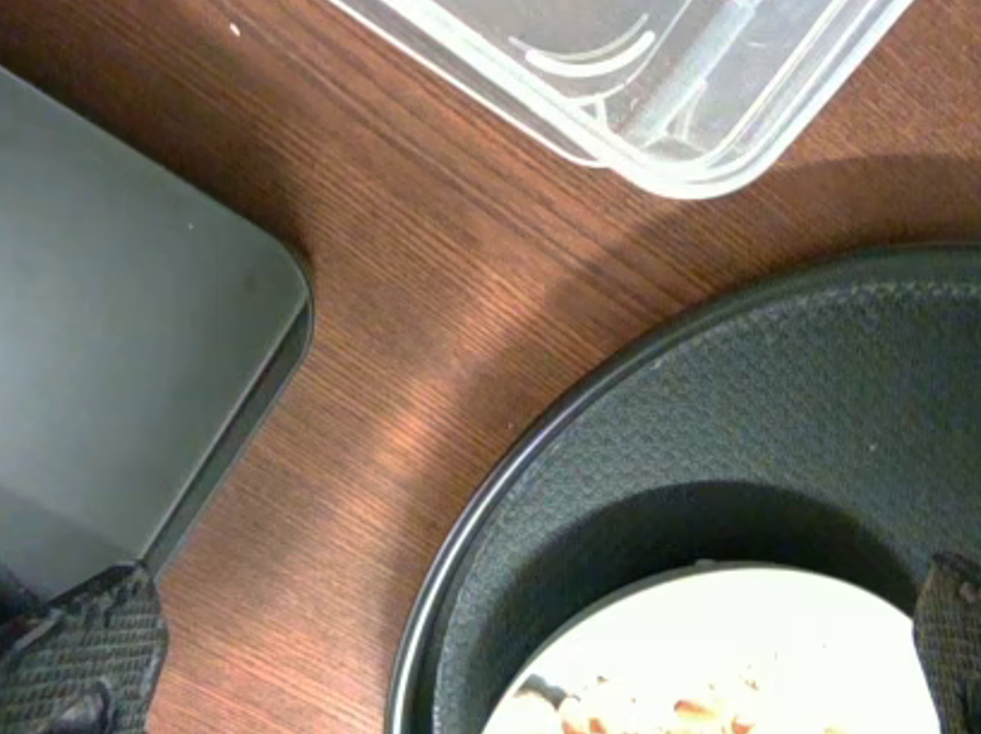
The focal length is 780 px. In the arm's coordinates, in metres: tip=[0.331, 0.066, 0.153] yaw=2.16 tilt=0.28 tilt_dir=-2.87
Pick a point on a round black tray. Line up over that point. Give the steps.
Round black tray: pixel (845, 428)
Going straight down, the gripper lands at: (499, 331)
Gap right in the image ~ 0.120 m
Gap up in the image ~ -0.035 m
Image right, in the arm's axes = (cos(yaw), sin(yaw)) = (cos(2.16), sin(2.16)) = (-0.556, 0.831)
Image up, in the arm's axes = (-sin(yaw), cos(yaw)) = (-0.831, -0.556)
Move = gap right * image right + gap up * image up = 0.120 * (-0.556, 0.831) + (-0.035) * (-0.831, -0.556) = (-0.038, 0.119) m
New position = tip + move = (0.331, 0.066) + (-0.038, 0.119) = (0.293, 0.185) m
Length of the move = sqrt((-0.038)**2 + 0.119**2) = 0.125 m
Already lined up (within 0.02 m)? 0.125 >= 0.02, so no
